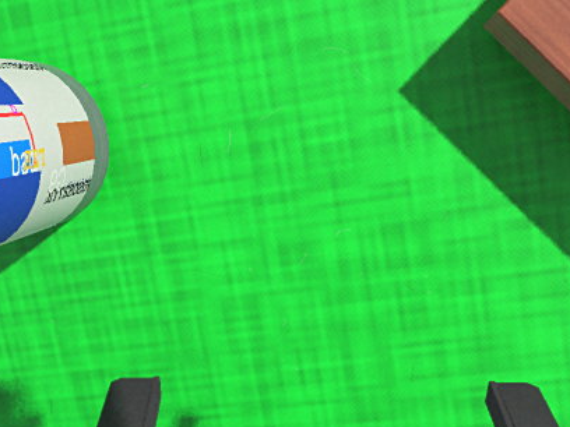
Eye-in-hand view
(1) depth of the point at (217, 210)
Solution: The z-distance from the camera to the point at (217, 210) is 316 mm.
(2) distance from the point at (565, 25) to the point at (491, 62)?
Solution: Going straight from the point at (565, 25) to the point at (491, 62) covers 57 mm.
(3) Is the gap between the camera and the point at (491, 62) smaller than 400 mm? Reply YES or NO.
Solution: YES.
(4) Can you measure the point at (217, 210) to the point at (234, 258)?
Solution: The estimated distance from the point at (234, 258) to the point at (217, 210) is 21 mm.
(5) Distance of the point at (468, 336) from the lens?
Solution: Seen from the camera, the point at (468, 336) lies at a depth of 305 mm.
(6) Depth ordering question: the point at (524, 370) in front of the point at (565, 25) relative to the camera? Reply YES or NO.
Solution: NO.
